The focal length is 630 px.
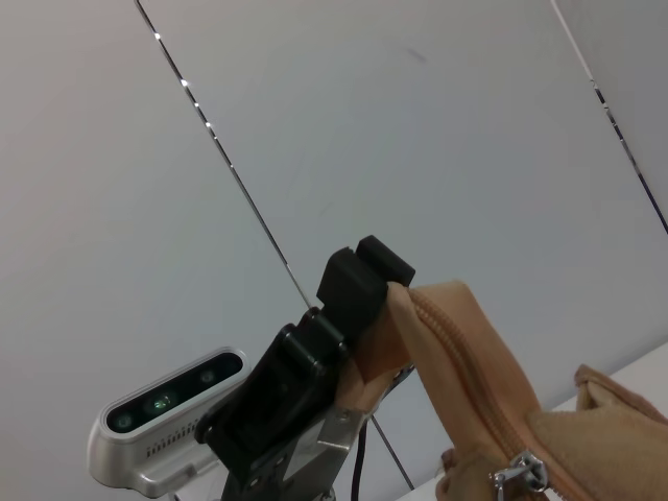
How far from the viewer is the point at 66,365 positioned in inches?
27.00

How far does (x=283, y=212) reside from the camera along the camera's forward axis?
70.5cm

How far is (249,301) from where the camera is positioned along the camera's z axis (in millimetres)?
704

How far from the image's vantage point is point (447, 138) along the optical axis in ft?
2.367

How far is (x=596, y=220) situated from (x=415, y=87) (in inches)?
10.28

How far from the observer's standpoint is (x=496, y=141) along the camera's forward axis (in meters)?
0.727

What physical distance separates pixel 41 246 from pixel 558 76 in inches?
23.78

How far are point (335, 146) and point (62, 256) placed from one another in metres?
0.318

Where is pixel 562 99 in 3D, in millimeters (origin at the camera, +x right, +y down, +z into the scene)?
(254, -175, 732)

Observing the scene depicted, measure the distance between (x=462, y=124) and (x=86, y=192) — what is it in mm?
422

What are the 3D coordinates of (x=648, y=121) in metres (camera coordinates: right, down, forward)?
(0.334, -0.142, 0.693)

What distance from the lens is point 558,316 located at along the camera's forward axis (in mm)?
741

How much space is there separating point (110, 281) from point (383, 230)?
1.000ft

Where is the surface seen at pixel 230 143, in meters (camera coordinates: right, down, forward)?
(-0.122, -0.120, 0.697)

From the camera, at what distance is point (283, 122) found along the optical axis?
70.2 cm

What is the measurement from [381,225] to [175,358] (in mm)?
271

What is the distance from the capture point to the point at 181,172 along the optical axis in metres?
0.692

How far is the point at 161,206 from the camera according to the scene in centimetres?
69.1
